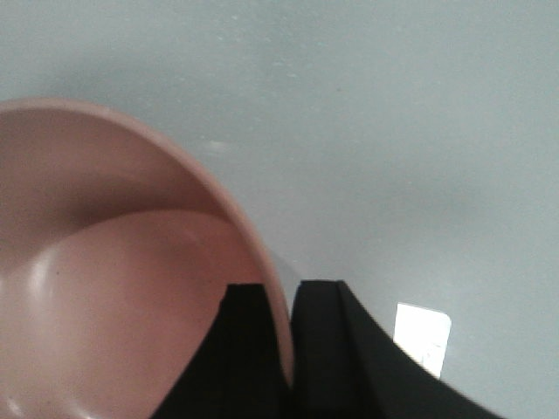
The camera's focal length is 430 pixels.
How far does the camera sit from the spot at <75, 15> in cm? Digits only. 18.0
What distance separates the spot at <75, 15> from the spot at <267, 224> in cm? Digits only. 11.8
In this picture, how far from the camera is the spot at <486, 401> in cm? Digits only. 16.8
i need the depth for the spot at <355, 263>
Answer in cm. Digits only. 17.2
